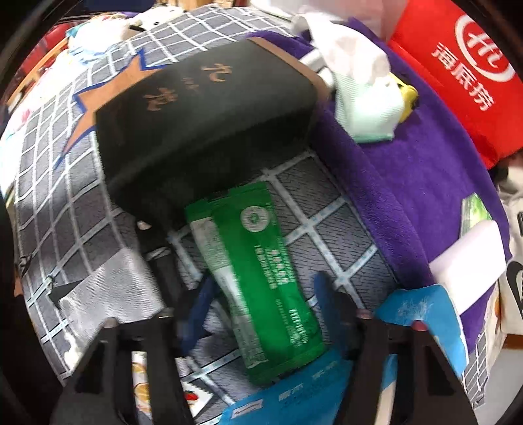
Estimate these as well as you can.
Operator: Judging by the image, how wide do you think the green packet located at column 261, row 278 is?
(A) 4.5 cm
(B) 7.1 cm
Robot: (A) 4.5 cm
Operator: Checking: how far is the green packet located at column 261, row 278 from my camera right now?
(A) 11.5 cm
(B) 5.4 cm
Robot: (A) 11.5 cm
